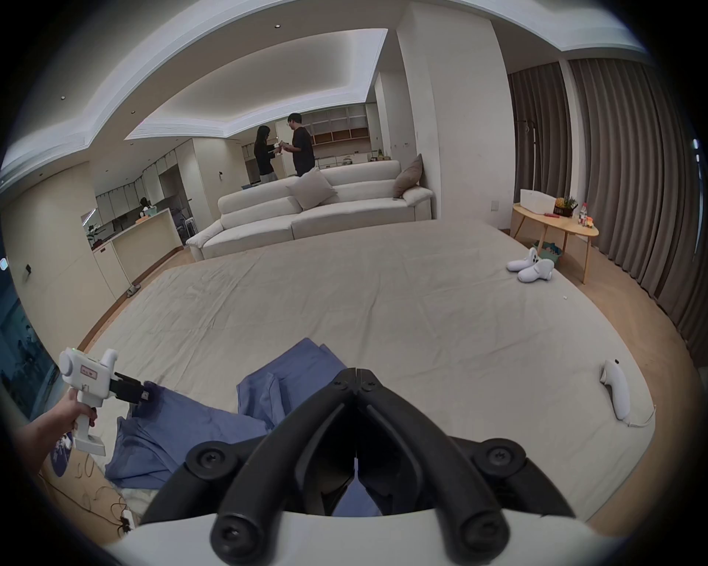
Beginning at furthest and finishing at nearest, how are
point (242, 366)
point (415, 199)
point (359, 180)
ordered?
point (359, 180), point (415, 199), point (242, 366)

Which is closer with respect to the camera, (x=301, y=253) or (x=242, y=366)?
(x=242, y=366)

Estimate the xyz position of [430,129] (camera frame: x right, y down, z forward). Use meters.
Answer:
(0.643, -1.286, 1.366)

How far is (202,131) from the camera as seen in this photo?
318.4 centimetres

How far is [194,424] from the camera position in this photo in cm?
24.8

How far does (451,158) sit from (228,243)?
2252 mm

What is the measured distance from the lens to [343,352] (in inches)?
15.14

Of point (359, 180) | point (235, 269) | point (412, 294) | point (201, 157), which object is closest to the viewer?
point (412, 294)

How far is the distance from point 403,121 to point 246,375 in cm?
389.4

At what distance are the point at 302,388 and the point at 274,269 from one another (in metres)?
0.52

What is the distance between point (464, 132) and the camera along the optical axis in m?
1.25

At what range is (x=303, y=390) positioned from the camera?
1.036ft

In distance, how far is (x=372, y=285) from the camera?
557 mm

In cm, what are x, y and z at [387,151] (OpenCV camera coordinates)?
(61.7, -236.8, 326.6)

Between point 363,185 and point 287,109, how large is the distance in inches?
163.80

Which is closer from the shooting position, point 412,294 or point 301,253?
point 412,294

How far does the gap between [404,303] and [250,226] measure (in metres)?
2.21

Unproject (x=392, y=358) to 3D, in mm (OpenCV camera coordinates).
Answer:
(71, 135, 356)

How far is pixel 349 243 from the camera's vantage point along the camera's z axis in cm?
84.4

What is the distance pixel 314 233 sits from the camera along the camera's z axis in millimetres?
1927

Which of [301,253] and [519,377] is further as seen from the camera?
[301,253]

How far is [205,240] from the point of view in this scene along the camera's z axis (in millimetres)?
2017

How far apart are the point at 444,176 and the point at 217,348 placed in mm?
1813
